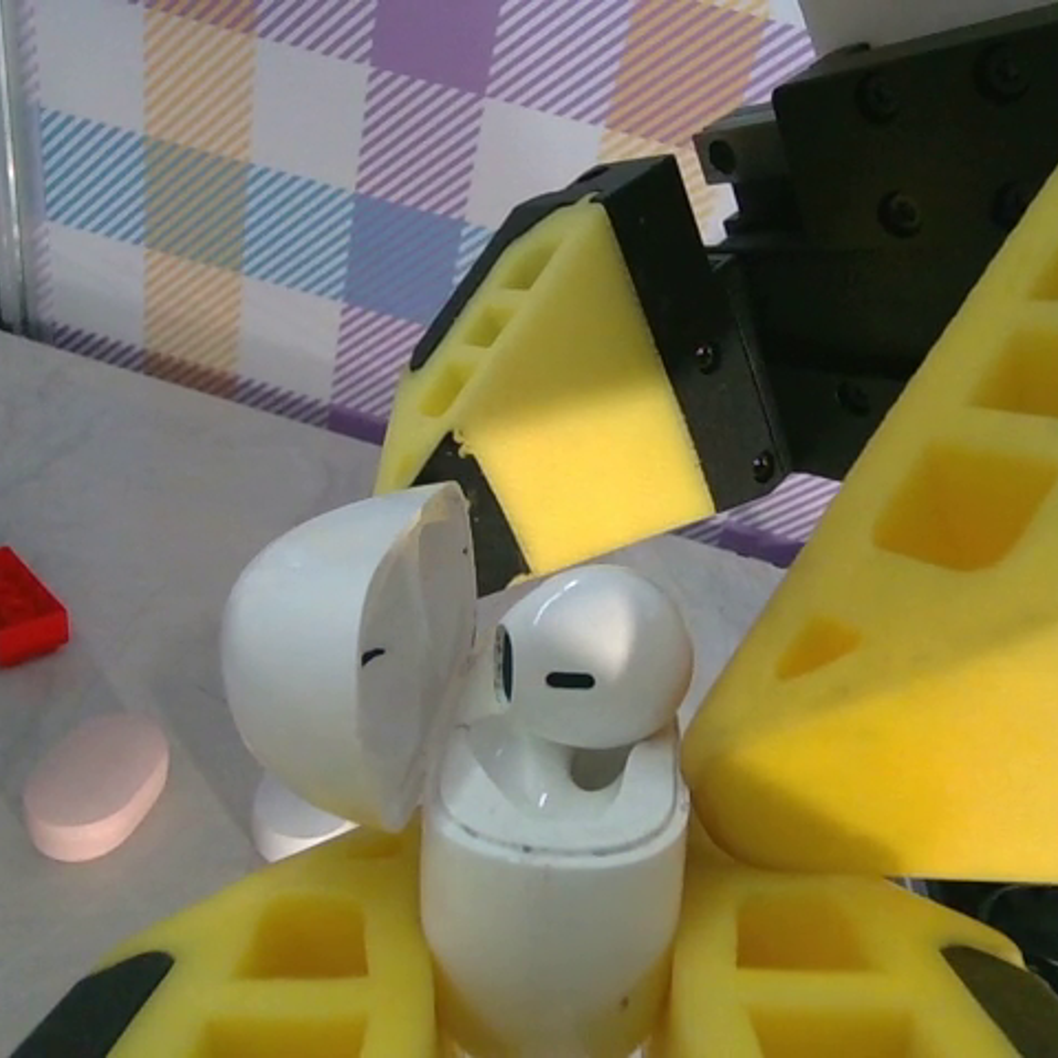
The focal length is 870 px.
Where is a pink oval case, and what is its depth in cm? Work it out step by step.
Pixel: (95, 785)
Edges: (51, 746), (140, 822)
Size in pixels = sqrt((140 - 51)^2 + (822 - 746)^2) = 117 px
Physical size ≈ 4.6 cm
Depth = focal length * physical size / size in pixels = 870 * 4.6 / 117 = 34.2 cm
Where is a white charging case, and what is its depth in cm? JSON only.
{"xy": [530, 891], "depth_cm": 6.1}
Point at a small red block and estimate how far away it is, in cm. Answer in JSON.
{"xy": [5, 609], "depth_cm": 39.3}
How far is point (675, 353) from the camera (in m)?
0.140
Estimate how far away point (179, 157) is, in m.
0.675
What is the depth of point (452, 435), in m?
0.119
